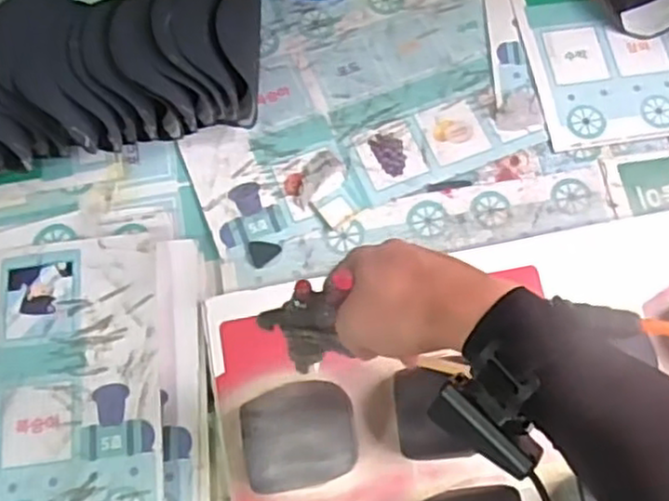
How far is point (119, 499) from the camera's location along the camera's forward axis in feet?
2.004

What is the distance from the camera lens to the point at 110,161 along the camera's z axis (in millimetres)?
740

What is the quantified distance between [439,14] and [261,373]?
17.55 inches

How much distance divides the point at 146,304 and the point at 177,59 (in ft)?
0.751

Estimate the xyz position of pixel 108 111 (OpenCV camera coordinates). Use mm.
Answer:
(-210, -130, 674)

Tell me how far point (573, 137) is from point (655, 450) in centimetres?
44.6

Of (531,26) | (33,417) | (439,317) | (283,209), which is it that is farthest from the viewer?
(531,26)

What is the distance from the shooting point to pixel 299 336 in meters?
0.514

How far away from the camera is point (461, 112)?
75.0 cm

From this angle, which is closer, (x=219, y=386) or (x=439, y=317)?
(x=439, y=317)

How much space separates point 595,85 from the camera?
29.67 inches

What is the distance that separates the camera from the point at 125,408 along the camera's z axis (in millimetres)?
634

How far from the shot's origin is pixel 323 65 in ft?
2.552

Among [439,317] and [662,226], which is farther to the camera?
[662,226]

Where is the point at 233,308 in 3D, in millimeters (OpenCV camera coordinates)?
(-94, 54, 670)

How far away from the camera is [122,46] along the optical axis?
26.41 inches

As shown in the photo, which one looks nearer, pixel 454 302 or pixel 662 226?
pixel 454 302

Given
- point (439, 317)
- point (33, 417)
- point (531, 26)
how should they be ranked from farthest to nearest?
point (531, 26), point (33, 417), point (439, 317)

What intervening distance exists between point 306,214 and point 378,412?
20.7 centimetres

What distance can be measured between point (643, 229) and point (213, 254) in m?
0.426

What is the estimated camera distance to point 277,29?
2.618 feet

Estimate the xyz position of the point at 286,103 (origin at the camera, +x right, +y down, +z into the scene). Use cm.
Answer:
(-5.1, -15.7, 76.1)

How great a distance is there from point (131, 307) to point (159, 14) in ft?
0.914
